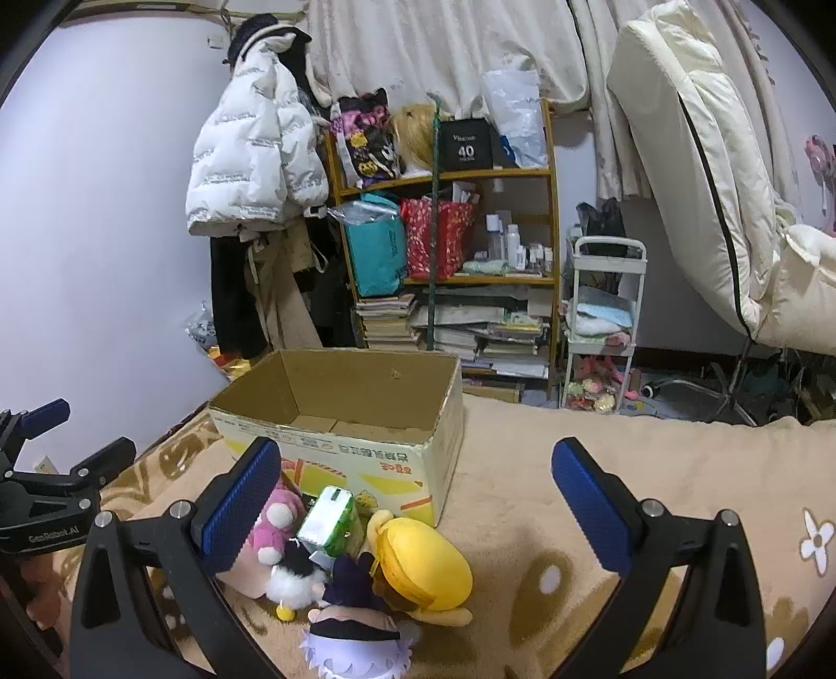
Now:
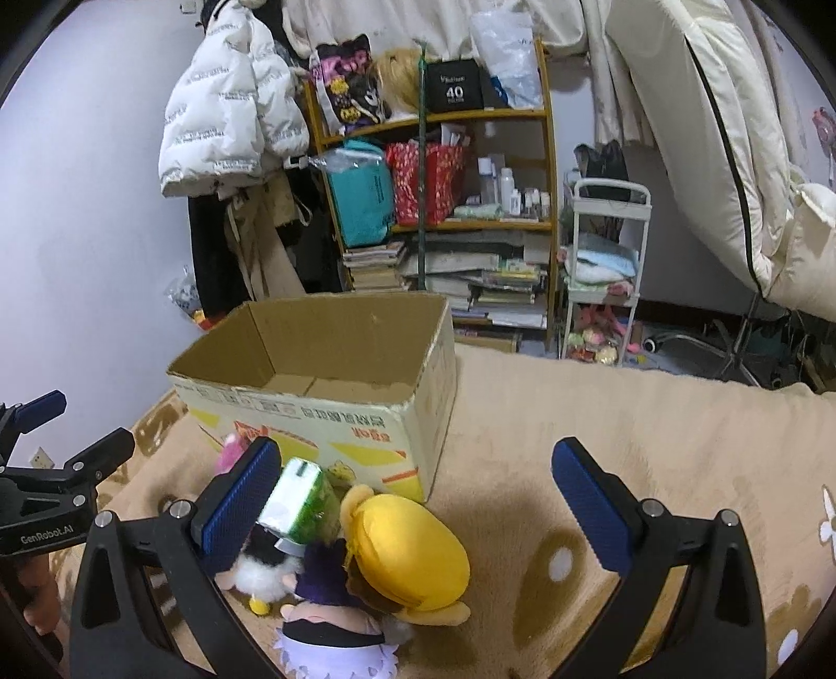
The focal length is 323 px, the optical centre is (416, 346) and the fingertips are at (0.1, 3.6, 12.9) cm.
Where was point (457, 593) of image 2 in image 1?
[463, 597]
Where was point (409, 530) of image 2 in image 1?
[424, 544]
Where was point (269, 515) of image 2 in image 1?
[307, 530]
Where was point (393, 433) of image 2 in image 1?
[414, 467]
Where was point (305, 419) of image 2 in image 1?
[341, 454]
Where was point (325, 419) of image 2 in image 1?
[358, 454]
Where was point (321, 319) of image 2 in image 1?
[346, 371]
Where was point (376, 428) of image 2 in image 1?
[401, 463]
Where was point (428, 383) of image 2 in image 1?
[442, 428]
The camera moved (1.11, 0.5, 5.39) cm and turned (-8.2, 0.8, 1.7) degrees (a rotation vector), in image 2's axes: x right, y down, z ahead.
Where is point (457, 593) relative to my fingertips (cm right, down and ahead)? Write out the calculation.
Same point in image 1: (463, 597)
Lens distortion: too large to triangulate
Depth ≈ 15.1 cm
Right of the camera ≈ 2.5 cm
Down from the camera ≈ 14.8 cm
From the fingertips = (right, down, depth) - fingertips = (2.5, 14.8, 15.1) - (0.1, 3.6, 12.9) = (2.4, 11.2, 2.2) cm
Would closing now pinch that exact spot? no
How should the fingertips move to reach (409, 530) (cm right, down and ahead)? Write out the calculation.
Same point in image 1: (424, 544)
Lens distortion: too large to triangulate
Depth ≈ 17.3 cm
Right of the camera ≈ -0.4 cm
Down from the camera ≈ 11.2 cm
From the fingertips = (right, down, depth) - fingertips = (-0.4, 11.2, 17.3) - (0.1, 3.6, 12.9) = (-0.5, 7.6, 4.4) cm
Would closing now pinch that exact spot? no
